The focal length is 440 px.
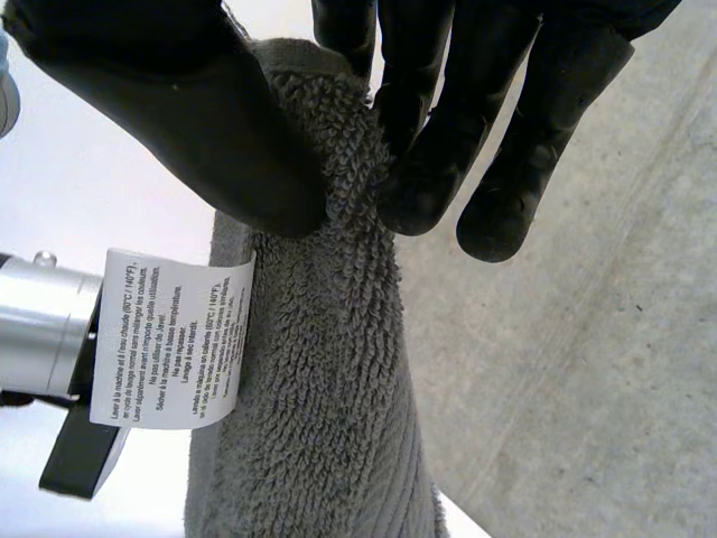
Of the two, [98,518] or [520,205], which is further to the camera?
[98,518]

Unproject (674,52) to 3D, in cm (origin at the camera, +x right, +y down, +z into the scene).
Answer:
(51.6, -34.4, 70.4)

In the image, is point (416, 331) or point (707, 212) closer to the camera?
point (707, 212)

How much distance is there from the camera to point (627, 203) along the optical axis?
2.276 feet

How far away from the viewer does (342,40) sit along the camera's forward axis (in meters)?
0.139

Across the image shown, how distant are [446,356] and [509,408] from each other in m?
0.139

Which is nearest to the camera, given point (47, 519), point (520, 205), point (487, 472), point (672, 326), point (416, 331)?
point (520, 205)

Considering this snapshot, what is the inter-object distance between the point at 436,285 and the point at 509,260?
14.4cm

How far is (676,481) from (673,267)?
29.3 centimetres

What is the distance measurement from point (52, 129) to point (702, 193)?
0.991 meters

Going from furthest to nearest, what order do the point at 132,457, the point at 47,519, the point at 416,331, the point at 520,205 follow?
the point at 416,331 > the point at 132,457 > the point at 47,519 > the point at 520,205

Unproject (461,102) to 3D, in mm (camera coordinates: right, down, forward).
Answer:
(29, -45, 121)

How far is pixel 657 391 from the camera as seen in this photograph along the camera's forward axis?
0.617m

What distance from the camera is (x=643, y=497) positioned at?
599mm

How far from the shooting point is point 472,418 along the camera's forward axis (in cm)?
75.8

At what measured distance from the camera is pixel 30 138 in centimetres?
67.5

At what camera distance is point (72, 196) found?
2.326 ft

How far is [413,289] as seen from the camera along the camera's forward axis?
88.2cm

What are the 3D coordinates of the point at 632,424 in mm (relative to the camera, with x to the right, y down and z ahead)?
(397, 227, 625)

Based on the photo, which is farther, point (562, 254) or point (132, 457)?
point (562, 254)

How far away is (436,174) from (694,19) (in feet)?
2.854

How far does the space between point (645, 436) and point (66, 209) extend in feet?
3.085

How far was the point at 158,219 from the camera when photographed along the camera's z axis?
30.25 inches
